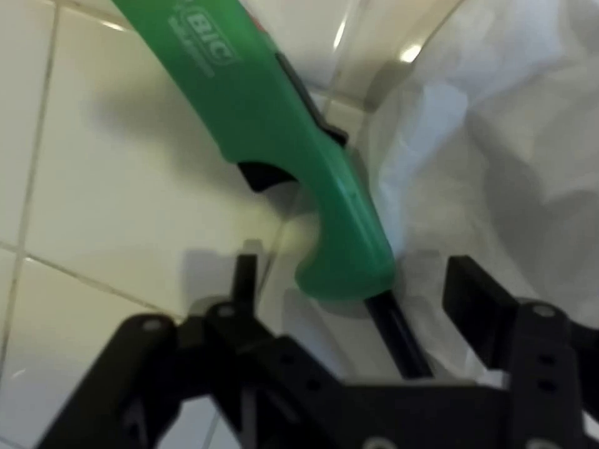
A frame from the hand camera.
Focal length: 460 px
far object pixel (544, 205) vs pixel (258, 308) = Pixel (258, 308).
far object pixel (397, 313) vs the green plastic lighter seen at (272, 112) = Pixel (397, 313).
range the green plastic lighter seen at (272, 112) to pixel (258, 308) = 0.08m.
est. distance pixel (397, 313) to pixel (506, 274) = 0.04m.
pixel (71, 173) distance from viewpoint = 0.19m.
camera depth of pixel (506, 274) = 0.17m.
camera depth of pixel (292, 262) = 0.18m.
